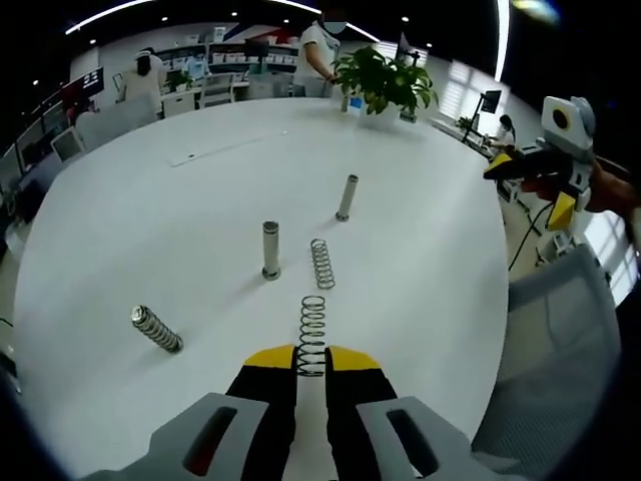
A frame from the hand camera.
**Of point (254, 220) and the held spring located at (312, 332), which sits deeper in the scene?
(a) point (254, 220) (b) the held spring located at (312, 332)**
a

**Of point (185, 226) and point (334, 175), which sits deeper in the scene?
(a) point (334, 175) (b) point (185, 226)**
a

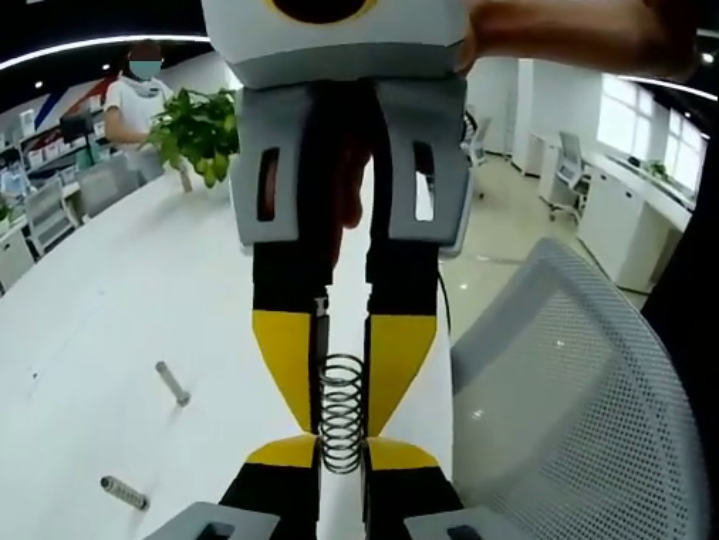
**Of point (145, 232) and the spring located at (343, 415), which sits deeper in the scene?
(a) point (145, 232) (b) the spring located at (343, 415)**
a

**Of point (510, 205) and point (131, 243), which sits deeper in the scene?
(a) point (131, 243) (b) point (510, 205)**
b

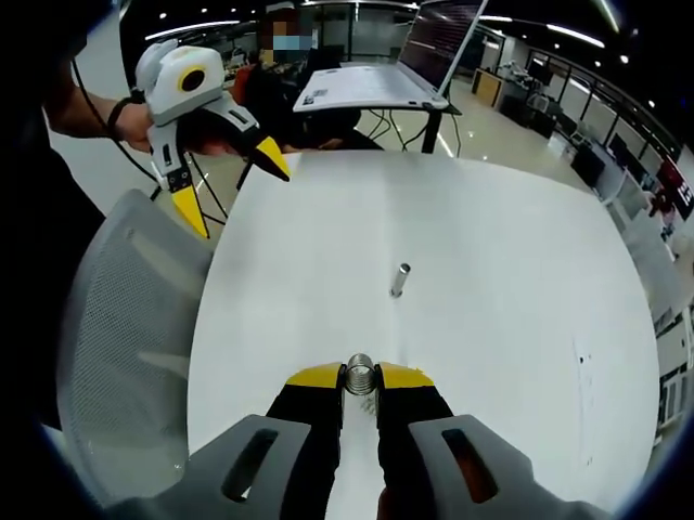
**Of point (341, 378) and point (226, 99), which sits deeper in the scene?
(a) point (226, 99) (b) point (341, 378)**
a

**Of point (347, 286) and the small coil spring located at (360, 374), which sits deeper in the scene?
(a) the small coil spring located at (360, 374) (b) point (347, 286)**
b

